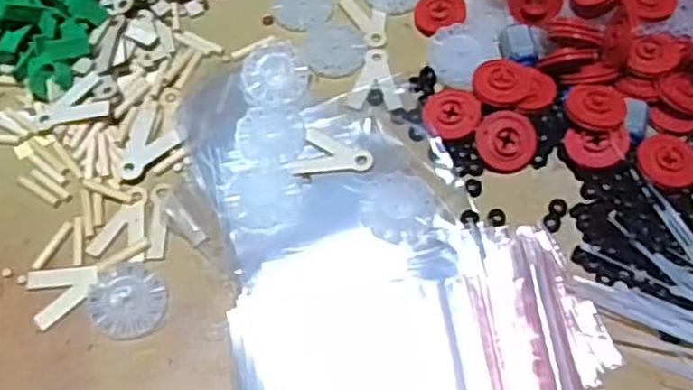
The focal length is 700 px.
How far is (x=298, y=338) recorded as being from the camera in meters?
0.340

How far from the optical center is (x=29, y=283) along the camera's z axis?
365mm

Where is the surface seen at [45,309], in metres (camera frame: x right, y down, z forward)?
(-0.154, 0.058, 0.359)

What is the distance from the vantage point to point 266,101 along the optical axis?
40.9cm

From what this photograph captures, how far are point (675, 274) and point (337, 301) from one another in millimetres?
167

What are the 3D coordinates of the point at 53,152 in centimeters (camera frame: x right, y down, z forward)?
(-16.8, -2.5, 39.9)

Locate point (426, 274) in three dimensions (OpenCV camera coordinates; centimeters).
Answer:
(4.0, 4.0, 35.0)

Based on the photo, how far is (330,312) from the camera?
34.5cm

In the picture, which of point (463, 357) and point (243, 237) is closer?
point (463, 357)

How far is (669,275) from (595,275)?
0.113 feet

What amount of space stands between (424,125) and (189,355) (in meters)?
0.178

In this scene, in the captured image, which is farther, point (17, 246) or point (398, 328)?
point (17, 246)

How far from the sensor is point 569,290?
35.2 centimetres

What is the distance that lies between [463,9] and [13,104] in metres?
0.280

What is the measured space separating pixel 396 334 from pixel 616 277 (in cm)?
11.7

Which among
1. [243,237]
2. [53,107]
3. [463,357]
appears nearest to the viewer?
[463,357]

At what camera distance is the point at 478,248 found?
1.176 feet

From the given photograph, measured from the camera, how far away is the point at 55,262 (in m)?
0.371

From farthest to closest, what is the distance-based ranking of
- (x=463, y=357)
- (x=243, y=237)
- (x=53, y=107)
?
(x=53, y=107)
(x=243, y=237)
(x=463, y=357)

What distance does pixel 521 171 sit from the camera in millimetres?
389

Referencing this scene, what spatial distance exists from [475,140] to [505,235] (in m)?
0.058

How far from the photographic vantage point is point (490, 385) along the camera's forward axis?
327mm

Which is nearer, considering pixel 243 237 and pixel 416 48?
pixel 243 237
